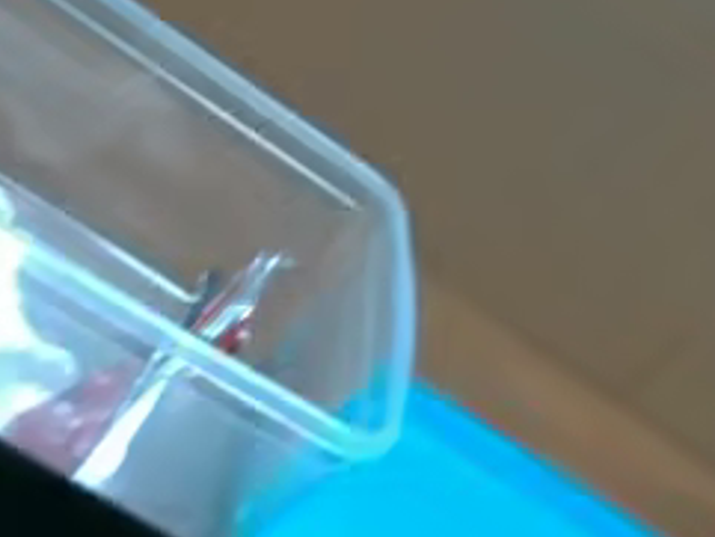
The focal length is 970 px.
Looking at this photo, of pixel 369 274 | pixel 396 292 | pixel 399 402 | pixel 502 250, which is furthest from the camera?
pixel 502 250

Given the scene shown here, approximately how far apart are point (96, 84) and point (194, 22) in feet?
0.696

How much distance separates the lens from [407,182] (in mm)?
631

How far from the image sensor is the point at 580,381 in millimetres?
672

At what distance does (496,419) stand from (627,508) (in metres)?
0.099

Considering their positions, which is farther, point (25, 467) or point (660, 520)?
point (660, 520)

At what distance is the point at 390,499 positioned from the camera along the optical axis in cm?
42.2

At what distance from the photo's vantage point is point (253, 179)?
1.354 feet

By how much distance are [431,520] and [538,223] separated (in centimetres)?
26.4

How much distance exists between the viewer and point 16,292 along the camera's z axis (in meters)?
0.247

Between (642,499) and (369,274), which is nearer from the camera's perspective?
(369,274)

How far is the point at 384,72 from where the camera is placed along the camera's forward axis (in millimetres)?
599

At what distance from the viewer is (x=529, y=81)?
0.592 meters

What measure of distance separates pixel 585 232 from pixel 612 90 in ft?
0.319

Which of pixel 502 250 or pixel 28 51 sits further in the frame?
pixel 502 250

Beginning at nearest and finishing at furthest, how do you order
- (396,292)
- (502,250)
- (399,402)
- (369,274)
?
1. (399,402)
2. (396,292)
3. (369,274)
4. (502,250)

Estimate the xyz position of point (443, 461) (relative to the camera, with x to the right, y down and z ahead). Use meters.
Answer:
(0.043, 0.095, 0.475)

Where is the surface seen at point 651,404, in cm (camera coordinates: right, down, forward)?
(21.2, 9.9, 69.5)

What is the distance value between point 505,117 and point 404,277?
0.907 feet

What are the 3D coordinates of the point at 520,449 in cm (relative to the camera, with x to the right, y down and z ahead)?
(8.5, 9.4, 50.0)

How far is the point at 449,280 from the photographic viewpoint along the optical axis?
2.165 feet

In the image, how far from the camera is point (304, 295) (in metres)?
0.430

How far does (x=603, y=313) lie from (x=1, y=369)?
48.0 centimetres
